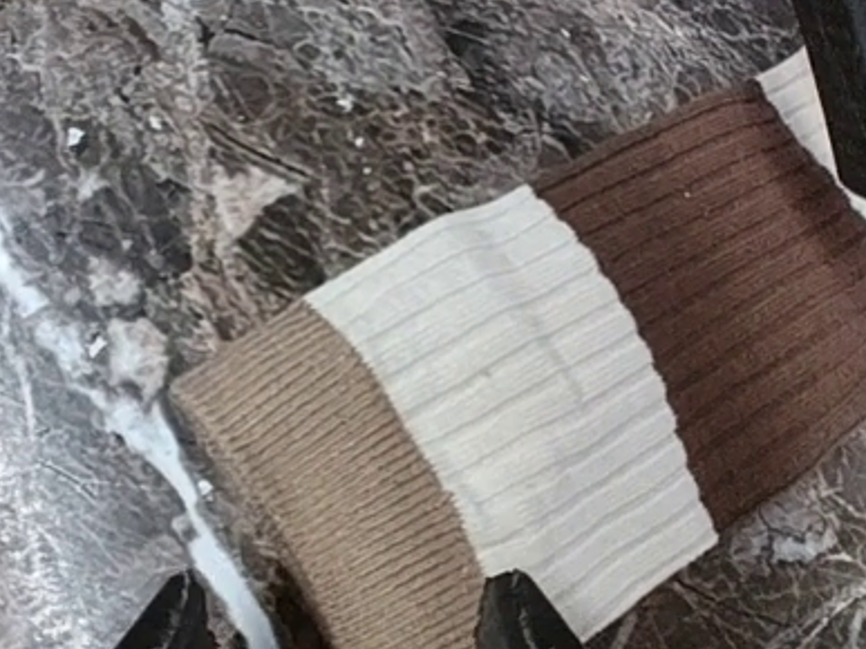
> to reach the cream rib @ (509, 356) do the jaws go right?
Yes.
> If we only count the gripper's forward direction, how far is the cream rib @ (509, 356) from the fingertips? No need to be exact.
The cream rib @ (509, 356): 4 centimeters.
